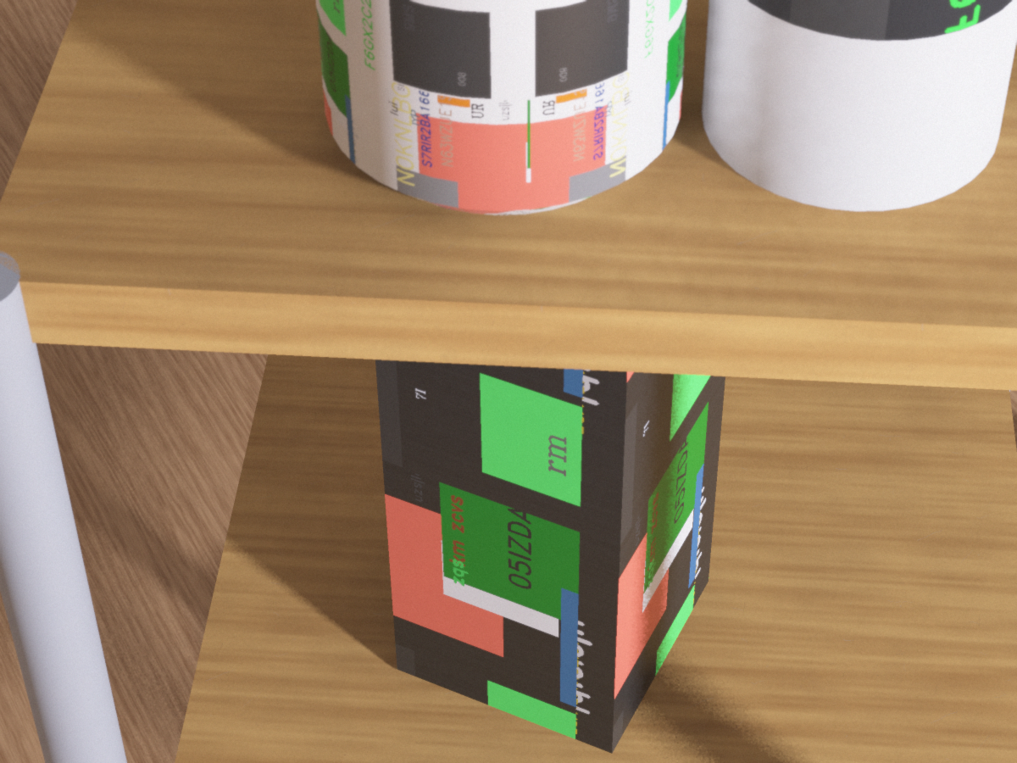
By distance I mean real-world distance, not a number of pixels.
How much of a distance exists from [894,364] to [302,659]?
11.23 inches

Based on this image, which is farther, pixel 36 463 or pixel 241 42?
pixel 241 42

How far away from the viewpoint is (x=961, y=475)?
2.294 ft

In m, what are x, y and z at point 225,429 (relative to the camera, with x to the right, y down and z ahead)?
(-0.138, 0.023, 1.071)

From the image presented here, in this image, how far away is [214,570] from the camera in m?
1.006

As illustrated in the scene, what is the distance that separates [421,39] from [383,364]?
6.82 inches

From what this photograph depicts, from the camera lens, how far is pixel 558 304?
408 millimetres

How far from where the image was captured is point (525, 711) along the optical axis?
62.8 centimetres

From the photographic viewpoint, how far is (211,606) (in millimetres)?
663

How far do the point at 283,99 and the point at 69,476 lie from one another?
0.626 metres

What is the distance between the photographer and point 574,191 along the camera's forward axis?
16.46 inches

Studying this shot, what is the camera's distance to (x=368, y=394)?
0.728 m

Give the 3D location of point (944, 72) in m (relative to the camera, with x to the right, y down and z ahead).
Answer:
(0.081, -0.057, 0.406)

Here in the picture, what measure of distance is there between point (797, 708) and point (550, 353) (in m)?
0.251

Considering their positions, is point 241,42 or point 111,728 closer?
point 241,42

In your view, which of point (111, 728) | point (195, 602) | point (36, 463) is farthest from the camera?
point (195, 602)

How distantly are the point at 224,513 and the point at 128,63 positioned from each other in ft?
1.918

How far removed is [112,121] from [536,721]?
9.88 inches

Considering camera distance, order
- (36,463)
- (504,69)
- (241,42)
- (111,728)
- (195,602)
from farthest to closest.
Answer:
(195,602) > (111,728) > (241,42) > (36,463) > (504,69)

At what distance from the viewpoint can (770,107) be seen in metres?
0.418

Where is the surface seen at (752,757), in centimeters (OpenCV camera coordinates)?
(6.9, 10.6, 62.2)

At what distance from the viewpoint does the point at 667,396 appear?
21.94 inches

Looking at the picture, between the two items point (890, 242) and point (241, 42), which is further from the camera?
point (241, 42)
